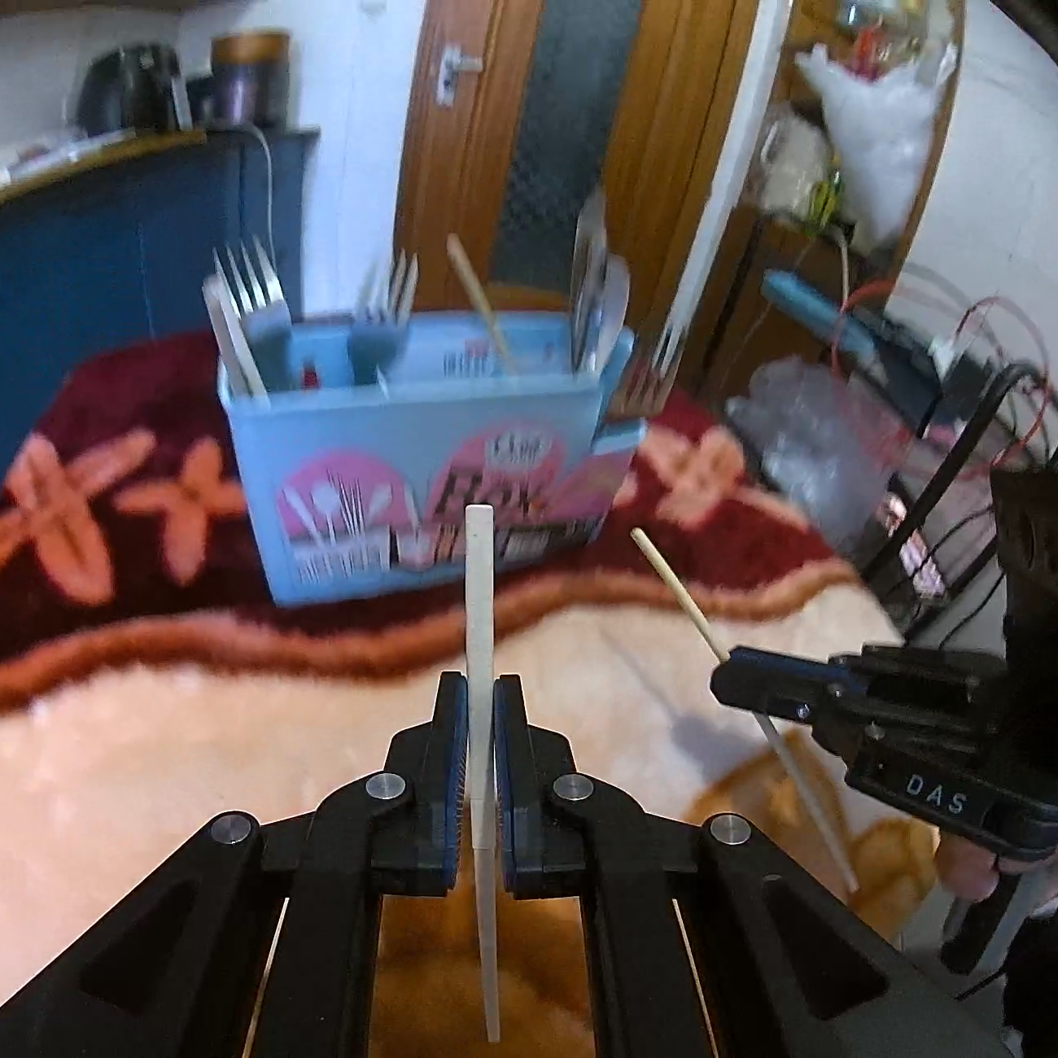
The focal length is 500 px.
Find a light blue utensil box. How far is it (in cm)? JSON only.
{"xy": [362, 483], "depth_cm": 18.4}
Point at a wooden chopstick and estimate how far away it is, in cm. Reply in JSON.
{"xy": [841, 857], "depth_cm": 15.7}
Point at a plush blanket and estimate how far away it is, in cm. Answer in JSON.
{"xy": [131, 688], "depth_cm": 17.1}
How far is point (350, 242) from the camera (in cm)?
126.2
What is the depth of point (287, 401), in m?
0.150
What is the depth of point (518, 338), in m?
0.231
